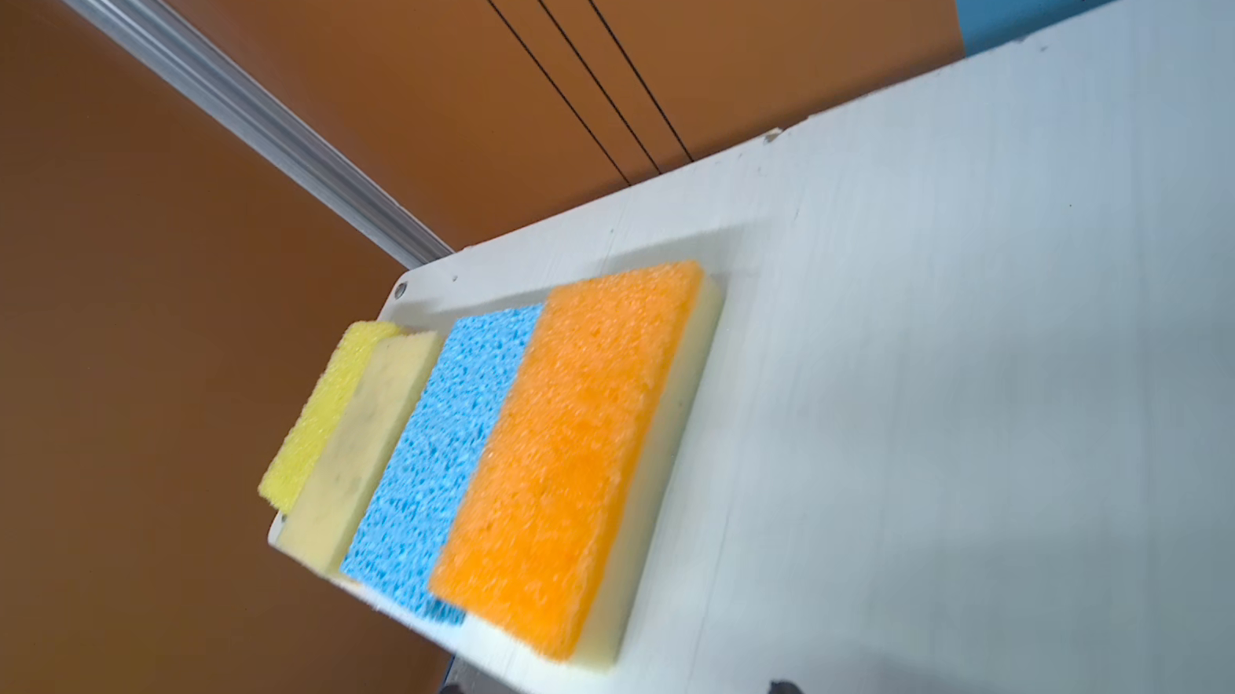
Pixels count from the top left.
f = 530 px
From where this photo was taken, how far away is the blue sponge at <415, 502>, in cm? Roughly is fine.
It's 21 cm away.

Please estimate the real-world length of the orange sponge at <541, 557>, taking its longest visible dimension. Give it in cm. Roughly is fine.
About 11 cm.

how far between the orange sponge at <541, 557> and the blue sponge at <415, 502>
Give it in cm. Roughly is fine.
Around 9 cm.

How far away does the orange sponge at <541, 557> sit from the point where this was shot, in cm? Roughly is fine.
Maybe 15 cm.

